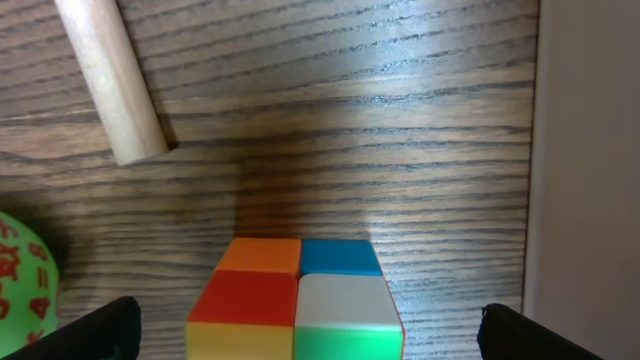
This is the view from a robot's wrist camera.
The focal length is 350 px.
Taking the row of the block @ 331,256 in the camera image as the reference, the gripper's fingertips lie below it.
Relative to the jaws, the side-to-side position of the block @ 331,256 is 0.3 in right.
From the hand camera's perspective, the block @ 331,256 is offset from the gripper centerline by 0.2 in up.
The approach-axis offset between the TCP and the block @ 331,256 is 0.8 in.
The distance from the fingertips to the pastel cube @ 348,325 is 0.8 in.
